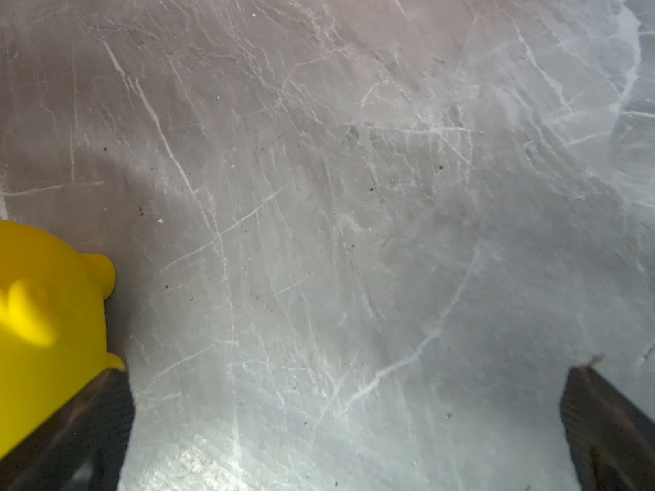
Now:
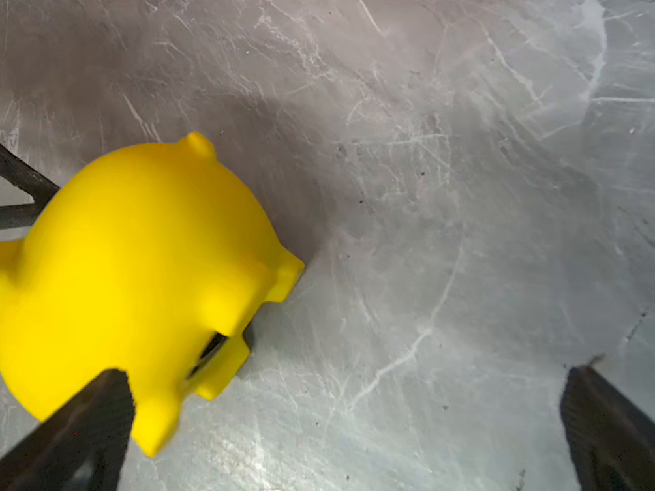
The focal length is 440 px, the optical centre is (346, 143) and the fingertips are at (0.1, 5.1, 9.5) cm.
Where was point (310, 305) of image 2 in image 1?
[306, 294]
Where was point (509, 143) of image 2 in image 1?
[535, 146]
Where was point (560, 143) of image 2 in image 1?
[587, 152]
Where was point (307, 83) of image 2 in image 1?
[320, 56]
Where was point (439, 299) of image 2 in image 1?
[450, 301]
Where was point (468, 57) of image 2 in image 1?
[496, 52]
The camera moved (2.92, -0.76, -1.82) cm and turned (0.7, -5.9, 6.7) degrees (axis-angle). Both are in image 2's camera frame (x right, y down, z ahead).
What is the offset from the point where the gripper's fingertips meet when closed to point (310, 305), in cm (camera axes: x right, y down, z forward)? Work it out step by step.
In image 1: (306, 294)
Lens distortion: small
Without the rotation = (306, 294) rotated by (-0.7, 5.9, -6.7) degrees = (369, 301)
Disparity in x = 369 - 310 = 59 px
Pixels from centre = 369 - 346 = 23 px
Depth = (focal length · move right - pixels from centre · move ahead) / disparity = (440 · 2.92 - 23 · (-1.82)) / 59 = (1284.8 - (-41.86)) / 59 = 1326.66 / 59 = 22.5 cm
Right of the camera ≈ -1.9 cm
Down from the camera ≈ 7.7 cm
Offset = (right, down, depth) - fingertips = (-1.9, 7.7, 22.5) - (0.1, 5.1, 9.5) = (-2.0, 2.6, 13.0) cm
Between the fingers? no
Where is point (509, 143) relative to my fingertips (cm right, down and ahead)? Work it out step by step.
In image 1: (535, 146)
Lens distortion: small
Without the rotation = (535, 146) rotated by (-0.7, 5.9, -6.7) degrees = (591, 126)
Disparity in x = 591 - 509 = 82 px
Pixels from centre = 591 - 346 = 245 px
Depth = (focal length · move right - pixels from centre · move ahead) / disparity = (440 · 2.92 - 245 · (-1.82)) / 82 = (1284.8 - (-445.9)) / 82 = 1730.7 / 82 = 21.1 cm
Right of the camera = (x - centre x) · depth / focal length = (509 - 346) · 21.1 / 440 = 7.8 cm
Down from the camera = (y - centre y) · depth / focal length = (143 - 143) · 21.1 / 440 = 0.0 cm
Offset = (right, down, depth) - fingertips = (7.8, 0.0, 21.1) - (0.1, 5.1, 9.5) = (7.7, -5.1, 11.6) cm
Between the fingers? no
